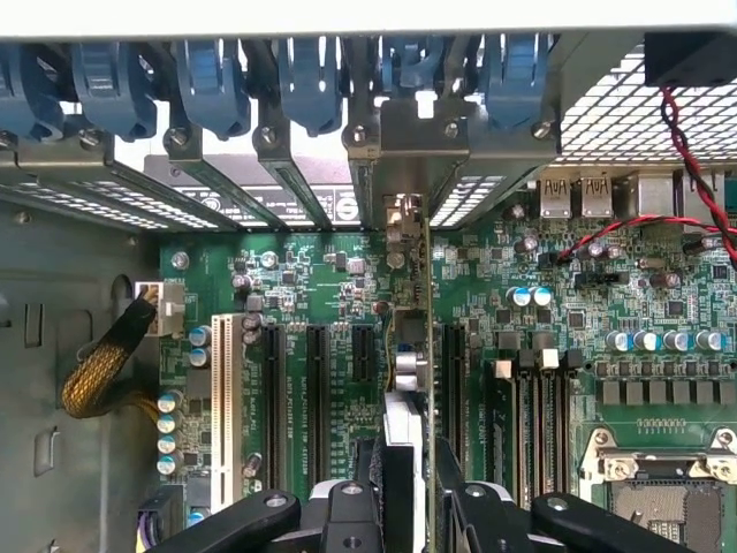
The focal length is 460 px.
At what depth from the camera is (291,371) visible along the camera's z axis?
0.687 feet

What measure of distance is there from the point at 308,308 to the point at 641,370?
15.6 cm

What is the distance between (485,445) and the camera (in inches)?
8.14

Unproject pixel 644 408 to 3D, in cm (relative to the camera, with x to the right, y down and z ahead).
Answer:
(12.7, 5.8, 20.6)

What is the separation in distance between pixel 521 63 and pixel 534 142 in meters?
0.02

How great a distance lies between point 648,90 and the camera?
0.11m

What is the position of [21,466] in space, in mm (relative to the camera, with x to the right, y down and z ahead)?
(-108, 57, 139)

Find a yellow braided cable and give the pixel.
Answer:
[104, 368]

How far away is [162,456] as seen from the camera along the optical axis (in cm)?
20.1

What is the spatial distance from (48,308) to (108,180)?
0.211ft

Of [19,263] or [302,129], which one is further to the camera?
[19,263]

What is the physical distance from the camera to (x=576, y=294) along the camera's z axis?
0.21 metres

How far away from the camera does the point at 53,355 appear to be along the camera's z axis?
0.15m

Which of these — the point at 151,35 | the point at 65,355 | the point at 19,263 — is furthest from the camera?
the point at 65,355

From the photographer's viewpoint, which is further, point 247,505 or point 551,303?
point 551,303

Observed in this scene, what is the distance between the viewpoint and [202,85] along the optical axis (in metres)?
0.09

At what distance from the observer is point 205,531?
8.9 centimetres

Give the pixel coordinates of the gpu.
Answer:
(404, 392)

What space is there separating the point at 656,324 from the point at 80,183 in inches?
9.13

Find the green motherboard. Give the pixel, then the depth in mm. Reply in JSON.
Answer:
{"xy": [321, 287], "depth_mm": 211}
